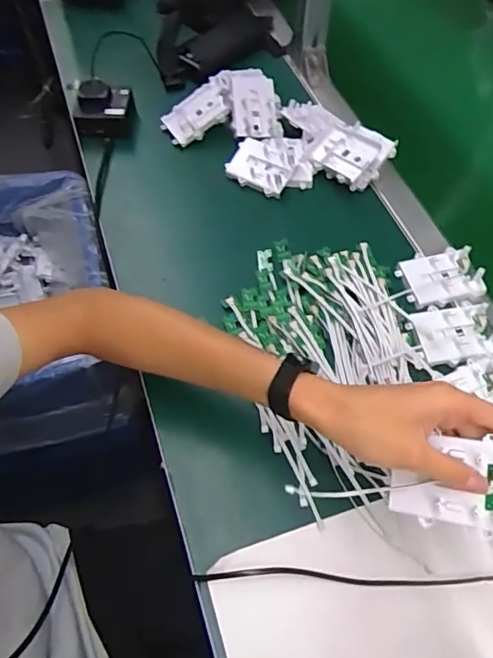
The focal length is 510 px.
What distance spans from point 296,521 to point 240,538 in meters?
0.050

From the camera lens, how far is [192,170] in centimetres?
67.2

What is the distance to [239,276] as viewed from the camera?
0.571 metres

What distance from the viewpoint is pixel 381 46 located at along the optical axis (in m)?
1.037

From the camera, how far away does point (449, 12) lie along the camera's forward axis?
3.223ft

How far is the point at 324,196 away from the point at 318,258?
0.356 ft

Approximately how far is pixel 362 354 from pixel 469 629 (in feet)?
0.814

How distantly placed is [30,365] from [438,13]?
1.013 m

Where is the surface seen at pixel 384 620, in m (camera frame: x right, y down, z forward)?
(0.110, 0.232, 0.410)

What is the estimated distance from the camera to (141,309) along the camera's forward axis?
0.431m

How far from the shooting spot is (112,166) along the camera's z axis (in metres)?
0.674

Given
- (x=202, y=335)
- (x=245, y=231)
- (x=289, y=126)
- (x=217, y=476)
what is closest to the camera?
(x=202, y=335)

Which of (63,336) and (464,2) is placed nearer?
(63,336)

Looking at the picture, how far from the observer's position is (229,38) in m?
0.803

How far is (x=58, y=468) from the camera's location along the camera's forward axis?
842mm

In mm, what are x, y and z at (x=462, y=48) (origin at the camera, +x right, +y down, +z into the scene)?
(421, -545, 1000)

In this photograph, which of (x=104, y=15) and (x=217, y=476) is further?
(x=104, y=15)

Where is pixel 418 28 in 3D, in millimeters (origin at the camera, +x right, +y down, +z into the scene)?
(339, -591, 1012)

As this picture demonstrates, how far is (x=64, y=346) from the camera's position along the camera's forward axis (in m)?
0.433

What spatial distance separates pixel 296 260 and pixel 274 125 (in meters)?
0.214

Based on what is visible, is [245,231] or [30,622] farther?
[245,231]

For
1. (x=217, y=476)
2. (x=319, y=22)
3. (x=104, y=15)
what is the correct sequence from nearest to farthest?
(x=217, y=476) → (x=319, y=22) → (x=104, y=15)

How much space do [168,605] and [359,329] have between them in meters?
0.379
